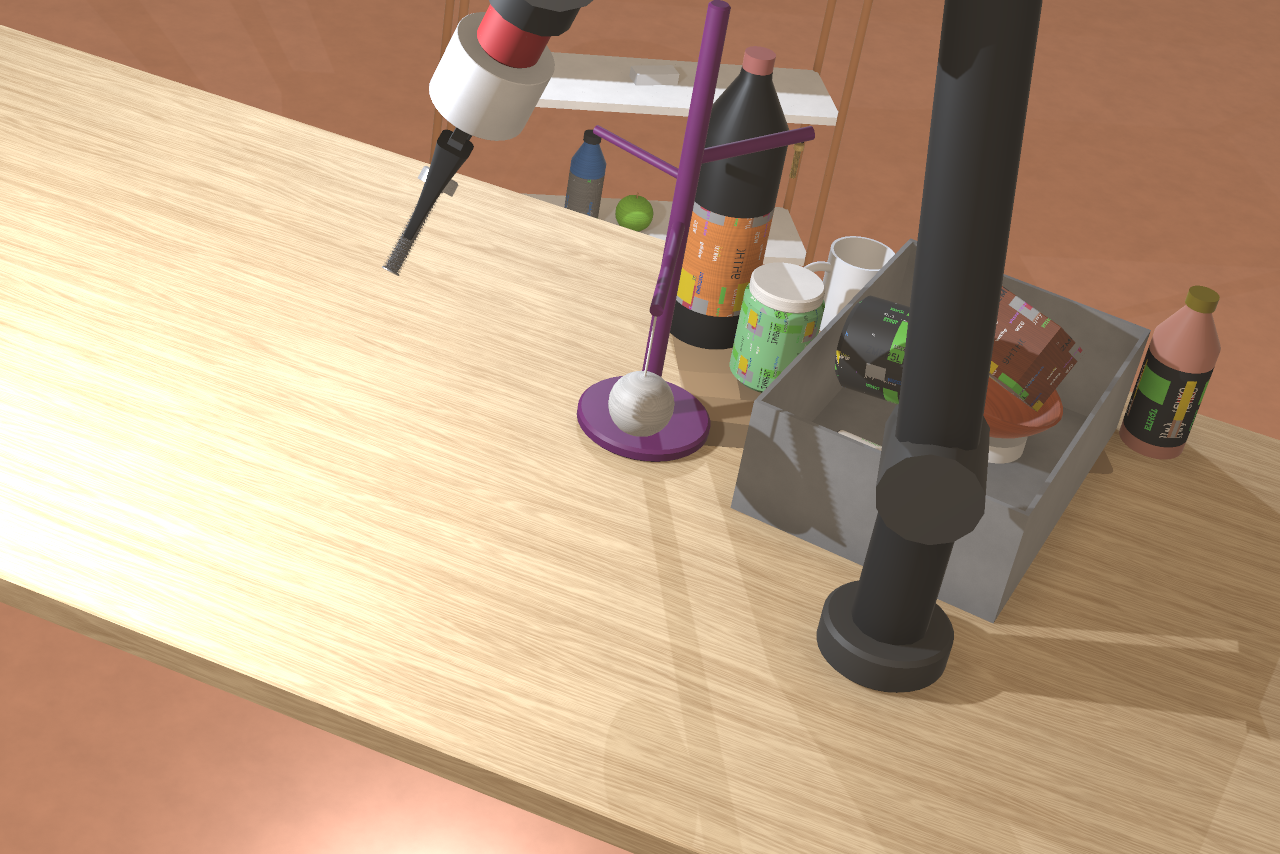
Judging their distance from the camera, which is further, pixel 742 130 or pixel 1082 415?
pixel 1082 415

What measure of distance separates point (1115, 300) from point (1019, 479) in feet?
7.42

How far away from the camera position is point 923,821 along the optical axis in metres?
1.54

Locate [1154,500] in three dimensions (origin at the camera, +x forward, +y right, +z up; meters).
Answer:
(1.951, 0.501, -0.072)

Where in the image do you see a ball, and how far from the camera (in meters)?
(641,403), 1.693 meters

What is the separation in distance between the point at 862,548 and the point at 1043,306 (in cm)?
38.6

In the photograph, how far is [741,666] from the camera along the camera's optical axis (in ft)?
5.45

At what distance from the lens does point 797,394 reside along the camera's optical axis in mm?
1876

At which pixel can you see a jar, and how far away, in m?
(775, 322), 1.947 m

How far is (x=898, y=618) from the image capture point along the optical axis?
164.2cm

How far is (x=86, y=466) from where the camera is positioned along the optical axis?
1.75 m

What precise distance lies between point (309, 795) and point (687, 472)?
1029 mm

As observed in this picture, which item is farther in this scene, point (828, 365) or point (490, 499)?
point (828, 365)

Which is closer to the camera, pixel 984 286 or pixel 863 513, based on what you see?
pixel 984 286

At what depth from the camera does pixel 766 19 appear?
5008mm

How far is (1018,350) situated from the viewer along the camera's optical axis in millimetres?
1888

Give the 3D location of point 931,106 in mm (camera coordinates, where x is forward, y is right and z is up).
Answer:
(4733, 689, 757)

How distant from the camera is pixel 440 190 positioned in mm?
1477

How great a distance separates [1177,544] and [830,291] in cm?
44.3
